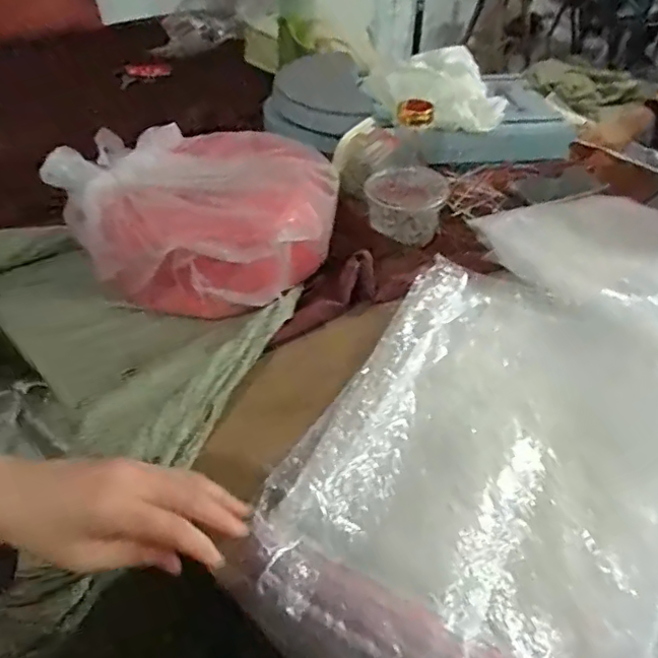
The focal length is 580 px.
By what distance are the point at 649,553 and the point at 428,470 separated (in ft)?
0.598

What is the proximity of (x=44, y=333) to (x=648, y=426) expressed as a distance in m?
0.665

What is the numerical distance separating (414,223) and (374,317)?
16.4cm

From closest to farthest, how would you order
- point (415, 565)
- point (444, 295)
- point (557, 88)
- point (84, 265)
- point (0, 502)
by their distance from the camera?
point (0, 502) → point (415, 565) → point (444, 295) → point (84, 265) → point (557, 88)

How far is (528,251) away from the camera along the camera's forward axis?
2.417 ft

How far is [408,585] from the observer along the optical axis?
442 millimetres

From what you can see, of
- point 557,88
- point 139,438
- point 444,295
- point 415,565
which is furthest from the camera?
point 557,88

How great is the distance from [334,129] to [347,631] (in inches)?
29.93

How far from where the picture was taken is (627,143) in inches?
46.60

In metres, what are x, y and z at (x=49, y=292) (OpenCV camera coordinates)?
(-0.355, -0.046, 0.731)

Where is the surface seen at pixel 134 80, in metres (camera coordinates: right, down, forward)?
(-0.412, -0.526, 1.219)

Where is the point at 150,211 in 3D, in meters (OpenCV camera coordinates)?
(-0.193, -0.127, 0.622)

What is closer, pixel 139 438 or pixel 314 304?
pixel 139 438

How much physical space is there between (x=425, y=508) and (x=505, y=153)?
649 mm

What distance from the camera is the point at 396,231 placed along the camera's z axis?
779 mm

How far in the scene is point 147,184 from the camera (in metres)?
0.660

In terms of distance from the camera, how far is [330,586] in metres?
0.444

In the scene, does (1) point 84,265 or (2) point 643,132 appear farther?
(2) point 643,132

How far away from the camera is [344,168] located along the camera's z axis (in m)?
0.837

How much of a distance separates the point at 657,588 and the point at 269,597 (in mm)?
295

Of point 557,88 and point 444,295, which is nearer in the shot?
point 444,295

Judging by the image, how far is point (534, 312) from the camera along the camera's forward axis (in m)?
0.620

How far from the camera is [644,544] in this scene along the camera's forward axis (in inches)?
18.12
